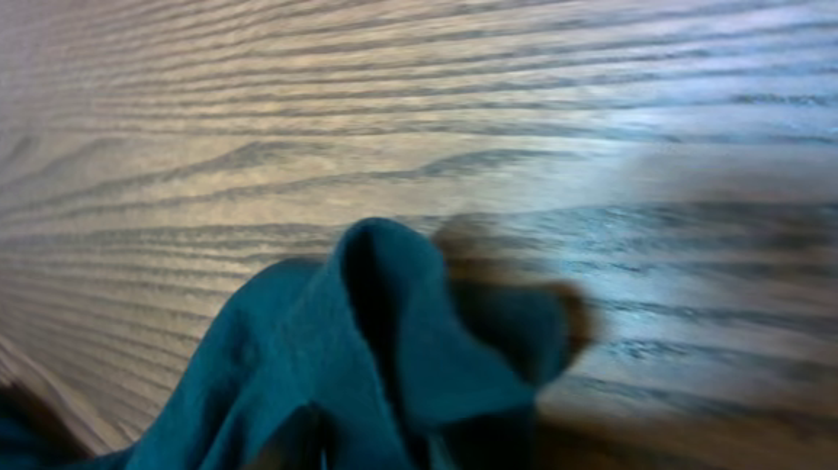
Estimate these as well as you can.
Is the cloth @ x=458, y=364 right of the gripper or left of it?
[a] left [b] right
[b]
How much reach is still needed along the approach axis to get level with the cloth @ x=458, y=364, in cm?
1.1 cm
